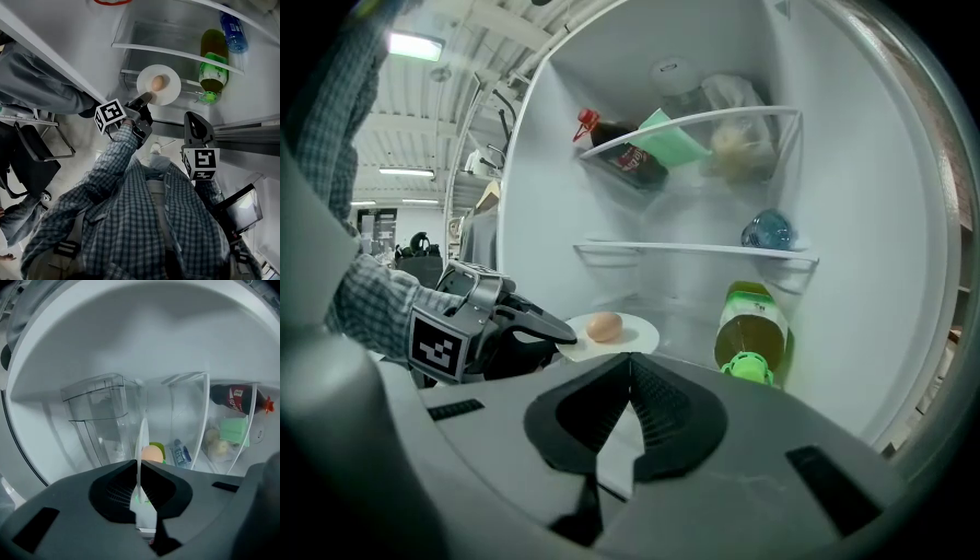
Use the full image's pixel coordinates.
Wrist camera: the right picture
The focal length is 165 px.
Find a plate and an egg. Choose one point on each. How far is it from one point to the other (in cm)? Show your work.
Plate: at (635, 334), depth ~ 23.7 cm
Egg: at (604, 325), depth ~ 22.2 cm
Difference across the image ~ 4.8 cm
Depth difference = 23.7 - 22.2 = 1.5 cm
Straight-line distance = sqrt(difference across the image**2 + depth difference**2) = sqrt(4.8**2 + 1.5**2) = 5.0 cm
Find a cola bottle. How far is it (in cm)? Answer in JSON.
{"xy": [619, 152], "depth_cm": 31.1}
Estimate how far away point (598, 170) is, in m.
0.37
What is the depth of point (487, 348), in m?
0.13
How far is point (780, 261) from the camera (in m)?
0.26
